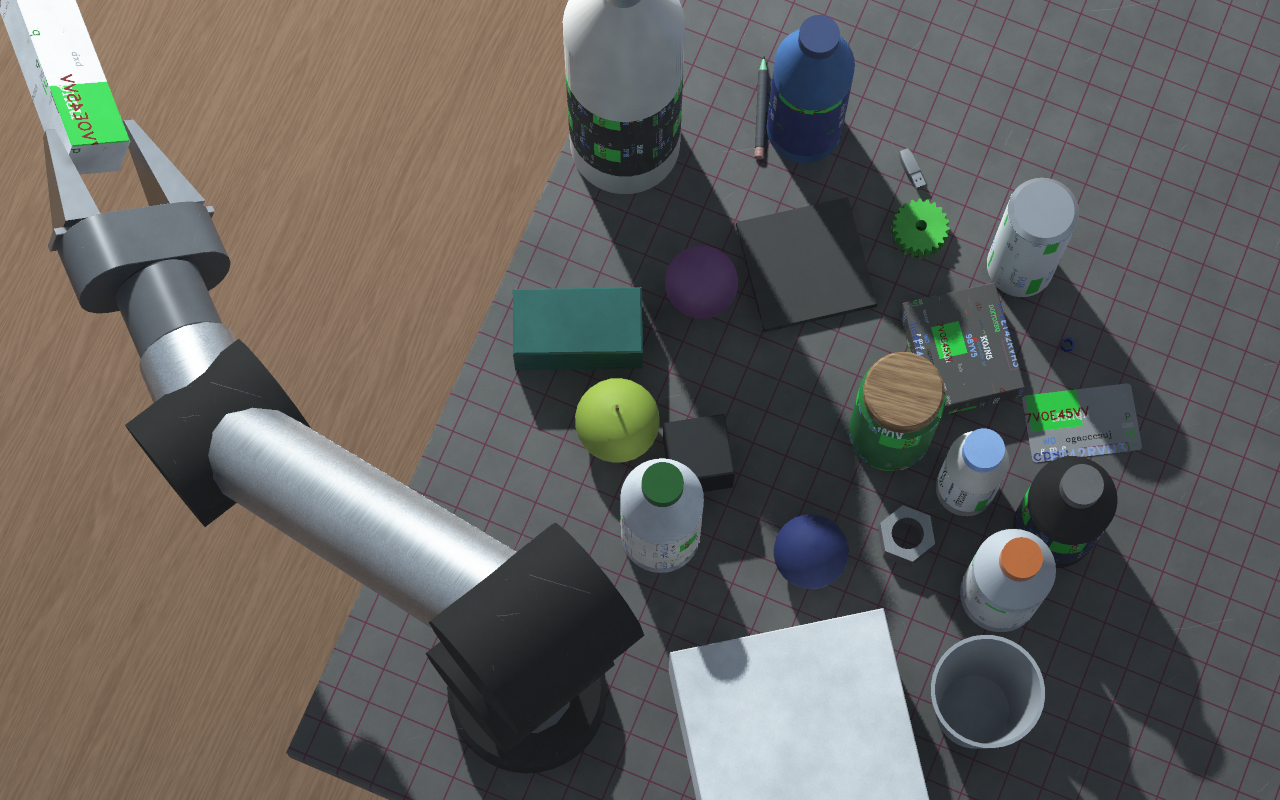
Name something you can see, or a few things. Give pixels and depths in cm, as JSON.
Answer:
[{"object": "can", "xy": [1032, 237], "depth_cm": 201.6}, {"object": "pen", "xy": [761, 111], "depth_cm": 217.7}]

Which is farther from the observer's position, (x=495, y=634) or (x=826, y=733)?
(x=826, y=733)

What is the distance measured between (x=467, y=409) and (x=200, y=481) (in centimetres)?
32.2

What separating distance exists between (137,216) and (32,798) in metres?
1.192

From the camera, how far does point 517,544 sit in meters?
2.088

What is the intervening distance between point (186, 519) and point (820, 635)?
1.210m

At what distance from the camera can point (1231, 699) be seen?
205.7 centimetres

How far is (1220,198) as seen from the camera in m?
2.166

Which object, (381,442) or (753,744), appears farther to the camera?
(381,442)

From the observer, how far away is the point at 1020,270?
2.080m

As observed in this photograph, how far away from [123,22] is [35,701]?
31.51 inches

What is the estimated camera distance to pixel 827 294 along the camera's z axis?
2.135m

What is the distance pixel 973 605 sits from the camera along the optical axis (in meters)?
2.038

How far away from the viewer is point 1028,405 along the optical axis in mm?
2118

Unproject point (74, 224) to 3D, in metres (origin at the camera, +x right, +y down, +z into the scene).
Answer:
(-0.399, -0.124, 1.926)

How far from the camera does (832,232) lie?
2.149 meters

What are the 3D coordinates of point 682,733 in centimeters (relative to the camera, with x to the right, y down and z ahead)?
(3.2, 25.0, 204.2)
